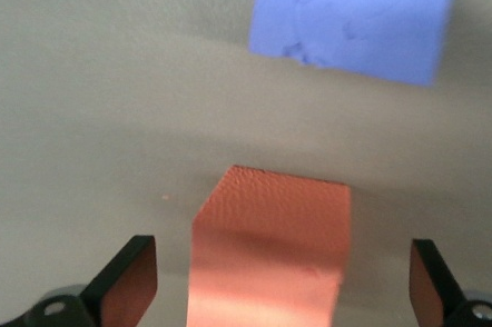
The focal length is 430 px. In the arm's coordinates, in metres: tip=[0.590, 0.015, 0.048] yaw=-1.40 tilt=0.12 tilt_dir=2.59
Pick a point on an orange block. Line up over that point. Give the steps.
Orange block: pixel (268, 268)
Spot straight below the gripper: (283, 263)
Error right in the picture ≈ -0.004 m
Error up in the picture ≈ 0.003 m
Picture right, in the arm's axes = (cos(yaw), sin(yaw)) = (cos(-1.40), sin(-1.40)) = (0.170, -0.985)
Picture up, in the arm's axes = (-sin(yaw), cos(yaw)) = (0.985, 0.170)
Move = error right × picture right + error up × picture up = -0.004 × (0.170, -0.985) + 0.003 × (0.985, 0.170) = (0.002, 0.004) m
Target = tip + move = (0.590, 0.015) + (0.002, 0.004) = (0.592, 0.019) m
Distance to move = √(0.002² + 0.004²) = 0.004 m
Already lined up (within 0.02 m)? 0.004 < 0.02, so yes
